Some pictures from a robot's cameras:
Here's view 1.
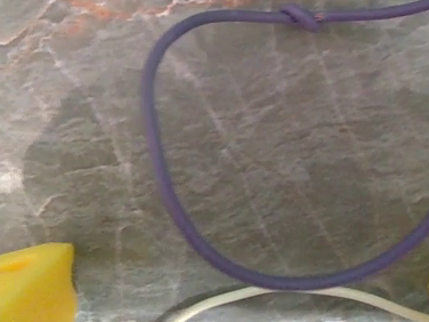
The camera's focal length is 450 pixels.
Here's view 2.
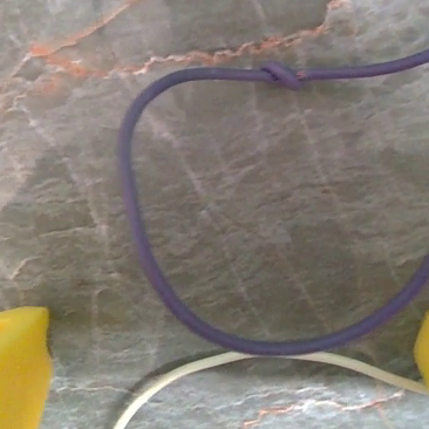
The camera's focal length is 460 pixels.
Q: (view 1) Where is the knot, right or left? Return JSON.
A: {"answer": "right"}
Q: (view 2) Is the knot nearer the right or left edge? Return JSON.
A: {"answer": "right"}
